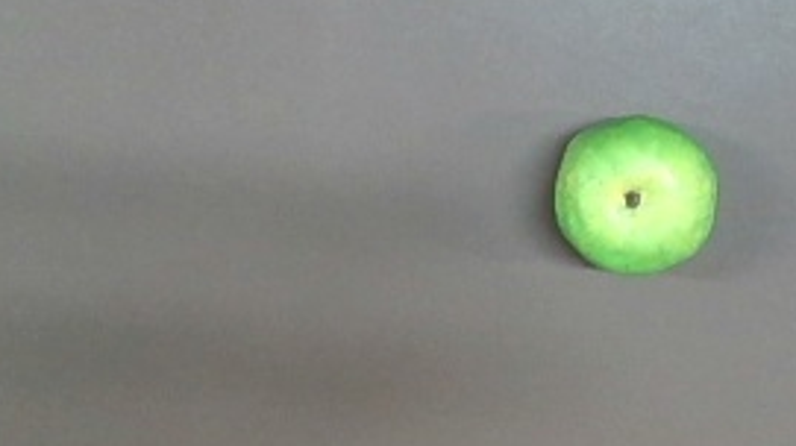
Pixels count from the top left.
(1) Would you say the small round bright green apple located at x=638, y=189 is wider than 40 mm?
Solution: yes
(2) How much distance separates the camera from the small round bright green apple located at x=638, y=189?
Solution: approximately 52.2 cm
